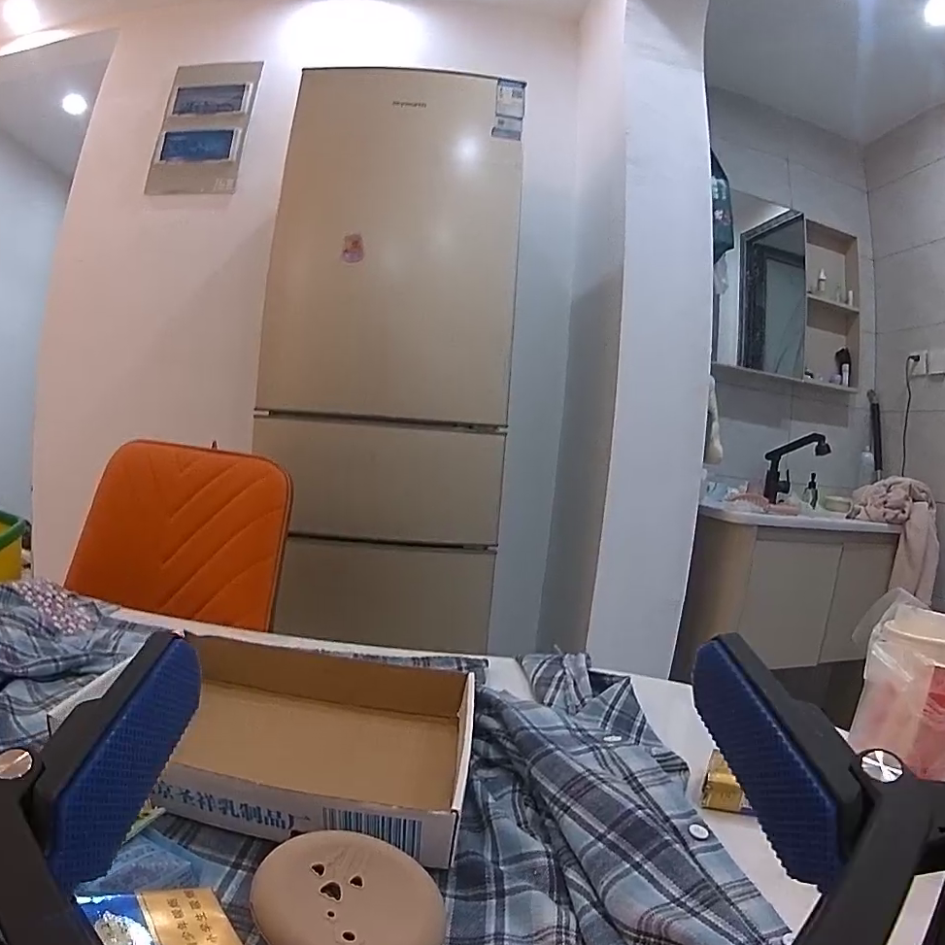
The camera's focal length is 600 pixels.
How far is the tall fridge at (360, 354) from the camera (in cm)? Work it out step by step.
Actual size ≈ 51.2 cm
Endpoints: (261, 346), (509, 367)
Size in pixels = √((509 - 261)² + (367 - 346)²) = 249 px
Depth = focal length × actual size / size in pixels = 600 × 51.2 / 249 = 123.4 cm
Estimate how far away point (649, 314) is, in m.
1.299
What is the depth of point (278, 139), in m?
1.626
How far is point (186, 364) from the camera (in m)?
1.653
